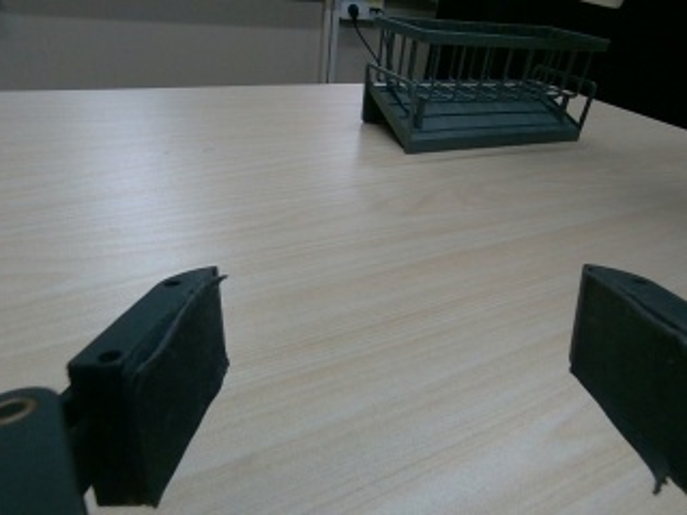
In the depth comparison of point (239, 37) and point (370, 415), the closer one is point (370, 415).
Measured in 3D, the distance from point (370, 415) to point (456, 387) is 0.041m.
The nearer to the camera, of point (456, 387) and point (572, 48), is point (456, 387).
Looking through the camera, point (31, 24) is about 1.396m away.
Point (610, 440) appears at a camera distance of 0.178m.
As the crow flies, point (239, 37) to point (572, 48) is 1.464m.
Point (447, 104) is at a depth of 0.483m.
